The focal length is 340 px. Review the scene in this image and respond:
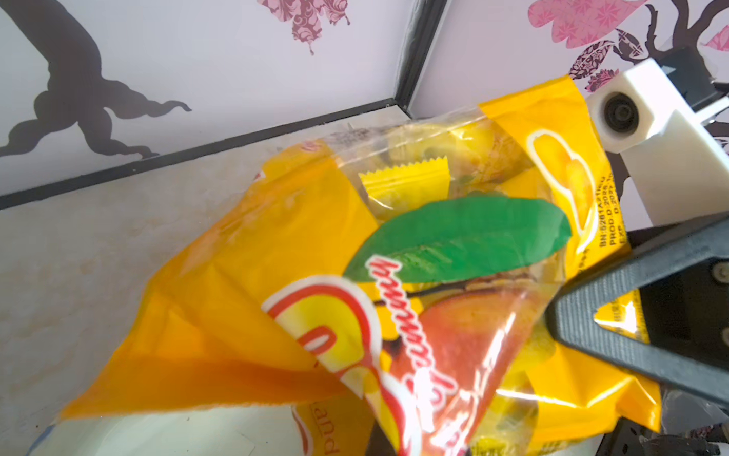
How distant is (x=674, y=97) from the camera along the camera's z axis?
132 millimetres

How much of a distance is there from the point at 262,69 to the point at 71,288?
39.9cm

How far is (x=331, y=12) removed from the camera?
62.6 cm

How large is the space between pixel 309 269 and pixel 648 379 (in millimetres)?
125

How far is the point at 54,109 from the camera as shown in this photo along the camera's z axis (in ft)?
1.602

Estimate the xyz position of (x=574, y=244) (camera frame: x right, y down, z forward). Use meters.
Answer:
(0.070, 0.005, 0.106)

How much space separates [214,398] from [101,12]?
20.44 inches

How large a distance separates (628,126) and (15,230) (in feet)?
2.067

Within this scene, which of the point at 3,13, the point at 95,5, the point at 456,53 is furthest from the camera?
the point at 456,53

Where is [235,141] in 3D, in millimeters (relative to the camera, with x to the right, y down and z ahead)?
(-226, -147, 656)

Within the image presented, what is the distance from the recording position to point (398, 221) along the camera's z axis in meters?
0.094

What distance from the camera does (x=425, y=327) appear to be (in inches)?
3.15

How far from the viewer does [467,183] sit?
0.328ft

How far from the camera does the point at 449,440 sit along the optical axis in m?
0.068

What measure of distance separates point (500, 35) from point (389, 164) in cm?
68.3

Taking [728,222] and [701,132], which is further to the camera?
[701,132]

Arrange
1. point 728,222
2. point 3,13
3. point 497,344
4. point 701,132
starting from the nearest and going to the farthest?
point 497,344 → point 728,222 → point 701,132 → point 3,13

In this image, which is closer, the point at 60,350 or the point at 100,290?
the point at 60,350

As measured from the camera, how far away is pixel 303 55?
2.135 ft

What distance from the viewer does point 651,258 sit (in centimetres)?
11.0

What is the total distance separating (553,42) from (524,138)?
0.612 m

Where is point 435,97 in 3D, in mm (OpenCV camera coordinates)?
(178, -298, 817)

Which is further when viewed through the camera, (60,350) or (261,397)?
(60,350)
